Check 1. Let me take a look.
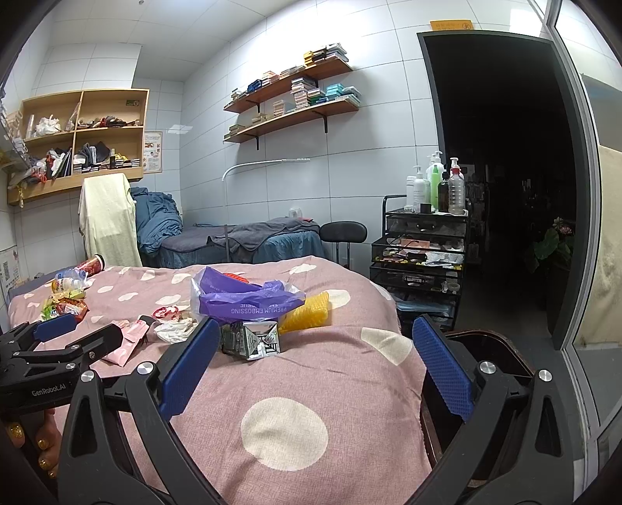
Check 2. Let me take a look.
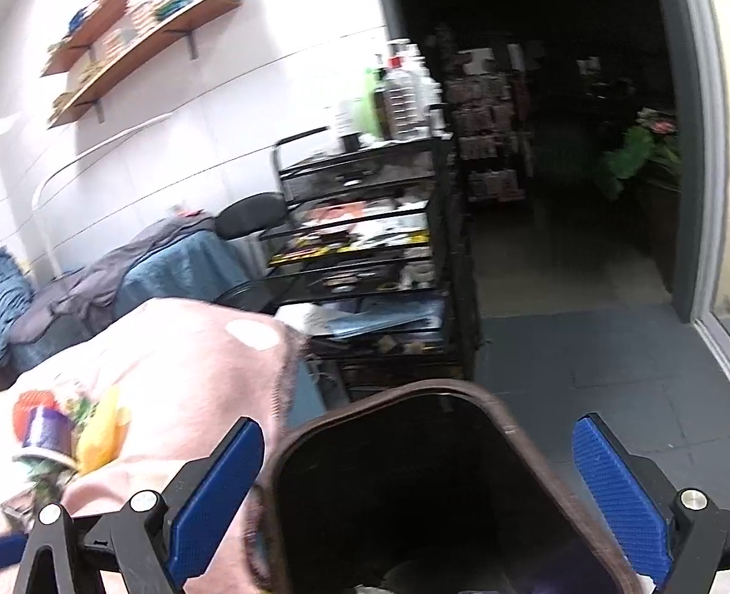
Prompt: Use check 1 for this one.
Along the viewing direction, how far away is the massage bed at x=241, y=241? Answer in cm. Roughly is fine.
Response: ~114 cm

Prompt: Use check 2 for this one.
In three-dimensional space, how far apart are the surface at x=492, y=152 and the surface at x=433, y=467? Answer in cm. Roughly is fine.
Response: ~304 cm

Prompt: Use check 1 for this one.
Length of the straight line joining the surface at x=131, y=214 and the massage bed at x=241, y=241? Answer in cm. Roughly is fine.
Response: ~108 cm

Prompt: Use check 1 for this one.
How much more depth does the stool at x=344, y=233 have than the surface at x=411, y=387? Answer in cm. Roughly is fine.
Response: ~123 cm

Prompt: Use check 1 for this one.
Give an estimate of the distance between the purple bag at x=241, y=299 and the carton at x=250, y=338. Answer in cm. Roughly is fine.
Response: ~5 cm

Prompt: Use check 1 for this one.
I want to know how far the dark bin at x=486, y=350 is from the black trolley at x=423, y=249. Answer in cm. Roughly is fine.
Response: ~42 cm

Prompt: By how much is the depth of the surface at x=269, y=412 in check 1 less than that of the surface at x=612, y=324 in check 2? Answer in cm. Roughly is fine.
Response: 114 cm

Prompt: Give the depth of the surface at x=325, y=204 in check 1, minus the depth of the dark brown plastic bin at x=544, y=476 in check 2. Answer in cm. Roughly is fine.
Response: 141 cm

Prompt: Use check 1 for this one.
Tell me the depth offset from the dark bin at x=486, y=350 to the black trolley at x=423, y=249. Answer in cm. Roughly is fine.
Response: ~38 cm

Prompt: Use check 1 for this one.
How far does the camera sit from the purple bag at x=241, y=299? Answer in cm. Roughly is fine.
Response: ~27 cm

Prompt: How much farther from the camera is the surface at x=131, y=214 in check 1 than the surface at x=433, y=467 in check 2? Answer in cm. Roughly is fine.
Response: 103 cm

